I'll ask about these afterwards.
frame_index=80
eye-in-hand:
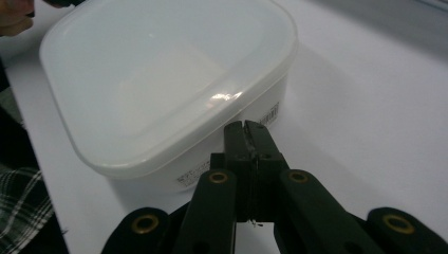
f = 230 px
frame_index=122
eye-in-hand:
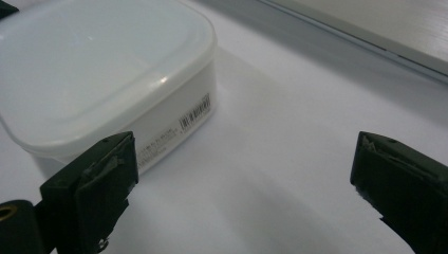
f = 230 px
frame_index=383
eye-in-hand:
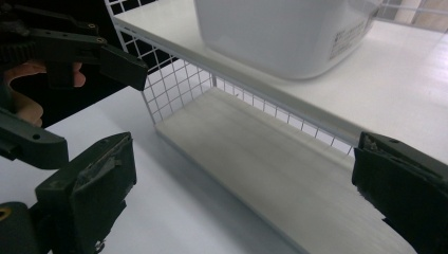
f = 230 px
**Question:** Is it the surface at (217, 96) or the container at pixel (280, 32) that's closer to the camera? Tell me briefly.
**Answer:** The container at pixel (280, 32), it seems.

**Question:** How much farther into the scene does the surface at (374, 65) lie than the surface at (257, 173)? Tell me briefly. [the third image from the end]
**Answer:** 0.082 metres, approximately.

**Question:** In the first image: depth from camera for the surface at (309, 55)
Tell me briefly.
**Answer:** 0.173 metres from the camera.

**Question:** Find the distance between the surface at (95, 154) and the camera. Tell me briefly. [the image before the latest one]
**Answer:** 0.071 metres, roughly.

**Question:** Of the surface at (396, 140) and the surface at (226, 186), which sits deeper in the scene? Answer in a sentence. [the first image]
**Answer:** The surface at (396, 140) is deeper.

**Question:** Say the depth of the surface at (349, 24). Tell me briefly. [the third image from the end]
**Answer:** Roughly 0.180 metres.

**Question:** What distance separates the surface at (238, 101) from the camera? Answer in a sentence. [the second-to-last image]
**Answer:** It's roughly 0.181 metres from the lens.

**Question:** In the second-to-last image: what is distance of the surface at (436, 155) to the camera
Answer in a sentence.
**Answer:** The depth is 0.144 metres.

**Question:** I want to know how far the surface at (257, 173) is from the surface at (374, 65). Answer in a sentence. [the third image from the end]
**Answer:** The distance is about 0.139 metres.

